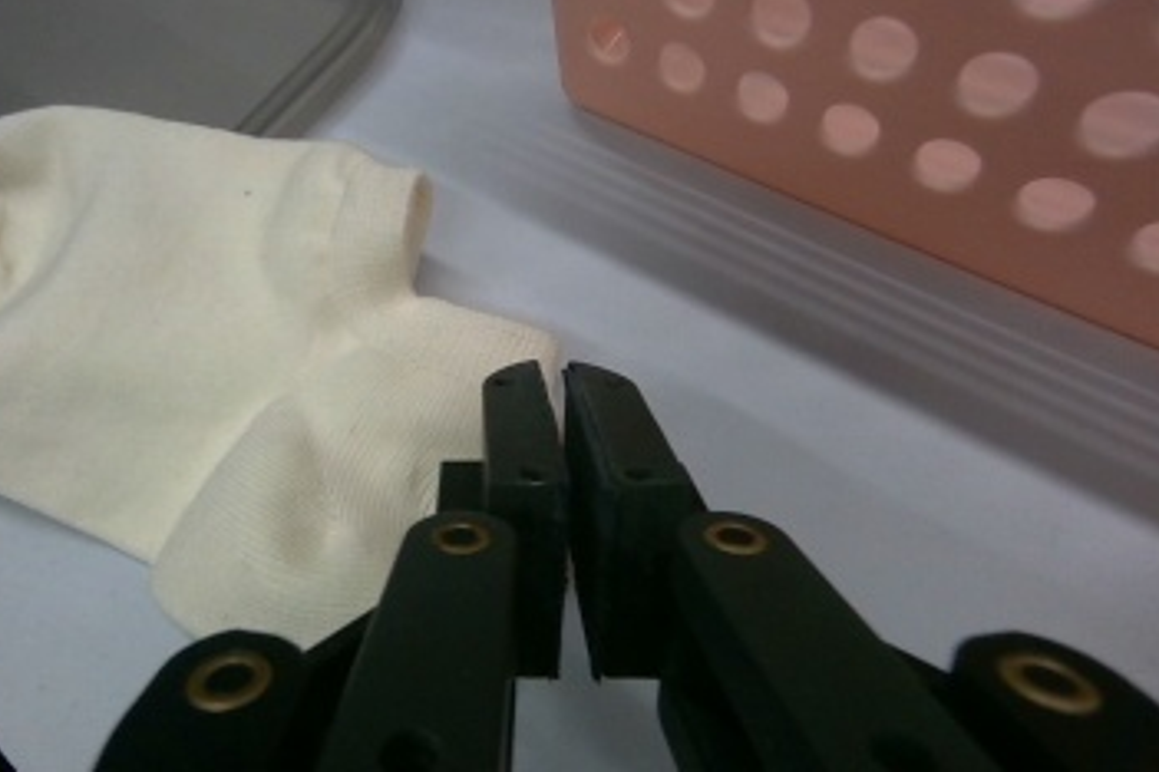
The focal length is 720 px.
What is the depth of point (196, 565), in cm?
9.7
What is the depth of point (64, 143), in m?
0.14
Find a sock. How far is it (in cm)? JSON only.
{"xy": [127, 348], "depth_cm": 12.5}
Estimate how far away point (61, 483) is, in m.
0.12
